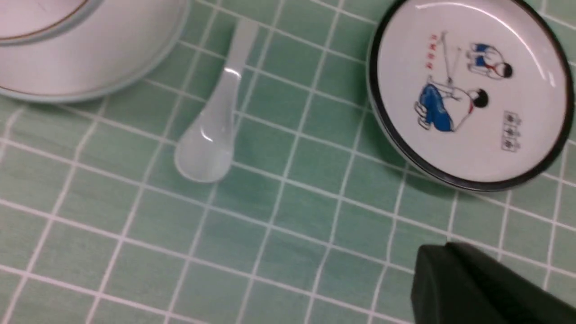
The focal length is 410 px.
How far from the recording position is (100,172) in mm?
293

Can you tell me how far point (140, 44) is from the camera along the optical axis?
0.303 metres

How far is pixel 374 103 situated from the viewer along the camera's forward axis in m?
0.323

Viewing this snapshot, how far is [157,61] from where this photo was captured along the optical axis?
304mm

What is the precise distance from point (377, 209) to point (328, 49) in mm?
143

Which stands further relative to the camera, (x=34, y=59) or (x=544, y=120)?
(x=544, y=120)

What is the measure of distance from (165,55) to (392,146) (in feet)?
0.640

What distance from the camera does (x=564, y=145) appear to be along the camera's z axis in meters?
0.353

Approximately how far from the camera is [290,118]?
0.332 m

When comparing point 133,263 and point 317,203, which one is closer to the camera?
point 133,263

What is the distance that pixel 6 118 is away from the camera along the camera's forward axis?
287 millimetres

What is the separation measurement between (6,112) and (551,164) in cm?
42.5

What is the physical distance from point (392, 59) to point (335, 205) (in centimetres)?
13.8

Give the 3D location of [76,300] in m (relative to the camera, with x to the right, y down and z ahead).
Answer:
(-0.147, 0.088, 0.275)

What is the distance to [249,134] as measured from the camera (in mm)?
322

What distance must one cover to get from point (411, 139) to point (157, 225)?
0.213 meters

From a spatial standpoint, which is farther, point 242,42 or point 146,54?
point 242,42

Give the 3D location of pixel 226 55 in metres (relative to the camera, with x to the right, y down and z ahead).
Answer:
(-0.056, -0.092, 0.330)

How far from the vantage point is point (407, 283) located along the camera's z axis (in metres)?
0.326

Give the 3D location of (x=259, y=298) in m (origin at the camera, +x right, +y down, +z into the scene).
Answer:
(-0.027, 0.095, 0.300)

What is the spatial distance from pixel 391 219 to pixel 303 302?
0.319 feet
